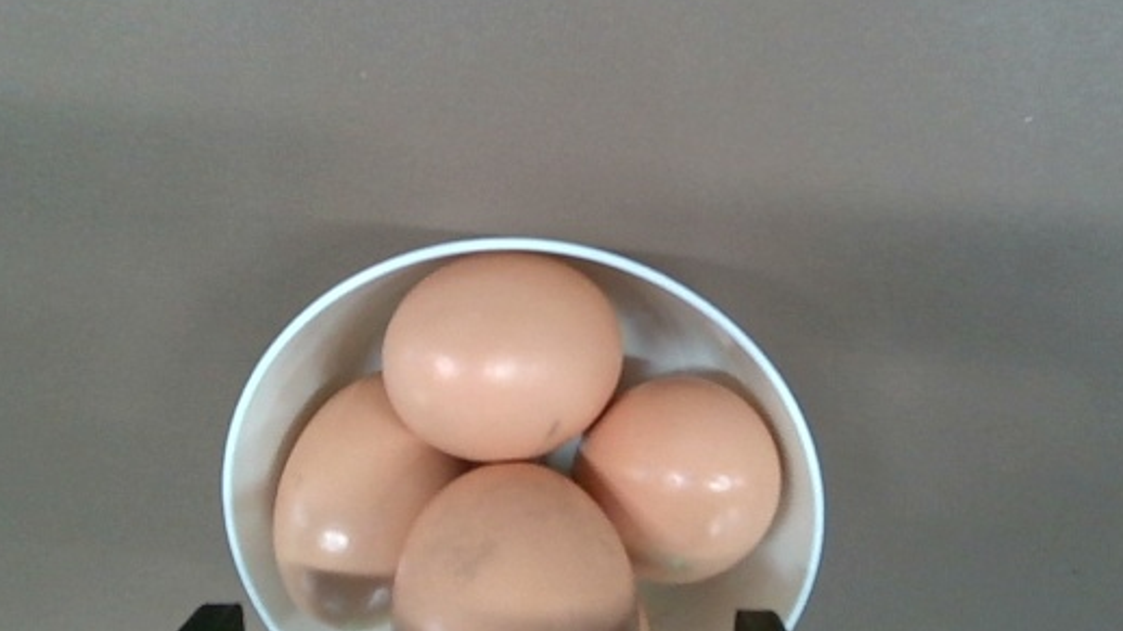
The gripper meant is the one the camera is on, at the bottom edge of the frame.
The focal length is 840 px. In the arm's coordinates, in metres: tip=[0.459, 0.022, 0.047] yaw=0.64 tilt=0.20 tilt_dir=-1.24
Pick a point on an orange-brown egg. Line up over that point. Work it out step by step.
Orange-brown egg: pixel (514, 595)
Where the gripper would land: (496, 627)
Offset right in the picture ~ 0.006 m
Offset up in the picture ~ 0.022 m
Picture right, in the arm's axes = (cos(yaw), sin(yaw)) = (cos(0.64), sin(0.64)) = (0.802, 0.597)
Picture up, in the arm's axes = (-sin(yaw), cos(yaw)) = (-0.597, 0.802)
Move = offset right * picture right + offset up * picture up = 0.006 * (0.802, 0.597) + 0.022 * (-0.597, 0.802) = (-0.008, 0.021) m
New position = tip + move = (0.459, 0.022) + (-0.008, 0.021) = (0.451, 0.043) m
Distance to move = sqrt((-0.008)**2 + 0.021**2) = 0.022 m
Lined up to begin with (within 0.02 m)? 0.022 >= 0.02, so no
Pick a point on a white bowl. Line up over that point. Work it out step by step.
White bowl: pixel (679, 330)
Where the gripper would land: (496, 627)
Offset right in the picture ~ 0.037 m
Offset up in the picture ~ 0.051 m
Picture right, in the arm's axes = (cos(yaw), sin(yaw)) = (cos(0.64), sin(0.64)) = (0.802, 0.597)
Picture up, in the arm's axes = (-sin(yaw), cos(yaw)) = (-0.597, 0.802)
Move = offset right * picture right + offset up * picture up = 0.037 * (0.802, 0.597) + 0.051 * (-0.597, 0.802) = (-0.001, 0.063) m
New position = tip + move = (0.459, 0.022) + (-0.001, 0.063) = (0.458, 0.085) m
Distance to move = sqrt((-0.001)**2 + 0.063**2) = 0.063 m
Lined up to begin with (within 0.02 m)? 0.063 >= 0.02, so no
